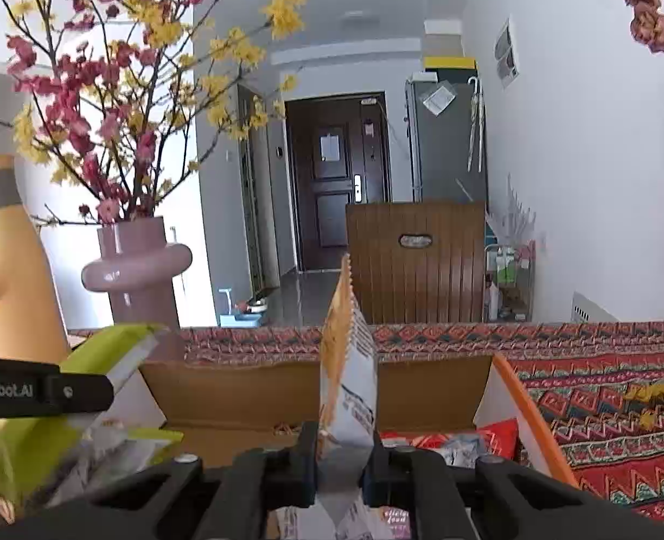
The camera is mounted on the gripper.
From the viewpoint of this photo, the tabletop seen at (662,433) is 0.8 feet away.
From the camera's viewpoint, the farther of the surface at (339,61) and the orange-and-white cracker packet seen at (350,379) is the surface at (339,61).
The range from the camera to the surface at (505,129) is 7.1 feet.
